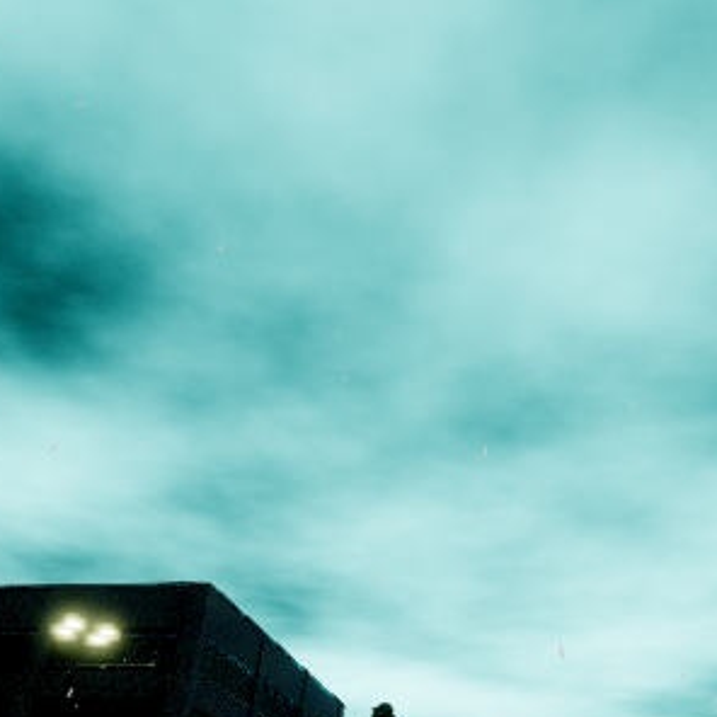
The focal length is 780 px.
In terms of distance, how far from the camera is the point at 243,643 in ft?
143

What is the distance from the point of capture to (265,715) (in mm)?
45811

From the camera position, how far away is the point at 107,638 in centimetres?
3014

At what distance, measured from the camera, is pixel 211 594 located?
40018 millimetres

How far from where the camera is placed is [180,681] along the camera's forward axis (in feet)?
122

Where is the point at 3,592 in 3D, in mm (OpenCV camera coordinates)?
(-18982, 12917, 43207)

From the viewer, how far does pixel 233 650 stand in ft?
139

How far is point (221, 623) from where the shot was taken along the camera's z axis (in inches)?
1623

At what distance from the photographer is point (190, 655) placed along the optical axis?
37779 millimetres

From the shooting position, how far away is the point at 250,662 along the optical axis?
4421 cm
